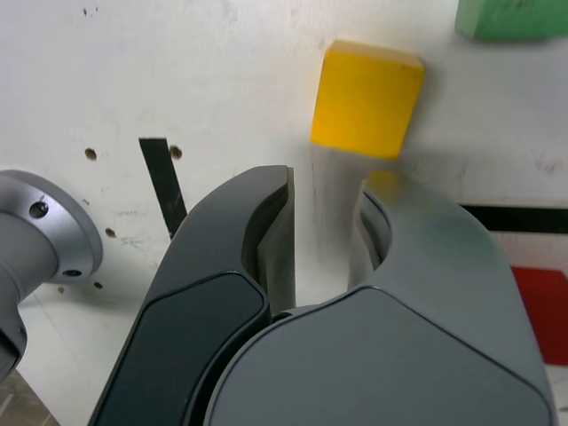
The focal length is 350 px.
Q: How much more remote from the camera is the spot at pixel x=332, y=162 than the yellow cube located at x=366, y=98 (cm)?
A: Depth-wise, the spot at pixel x=332, y=162 exceeds the yellow cube located at x=366, y=98 by 6.1 cm.
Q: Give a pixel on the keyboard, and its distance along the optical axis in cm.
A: I can't answer that: there isn't a keyboard in the photo.
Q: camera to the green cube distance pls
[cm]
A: The estimated depth of the green cube from the camera is 12.1 cm.
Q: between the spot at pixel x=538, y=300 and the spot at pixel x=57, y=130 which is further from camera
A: Depth comparison of the spot at pixel x=538, y=300 and the spot at pixel x=57, y=130: the farther is the spot at pixel x=57, y=130.
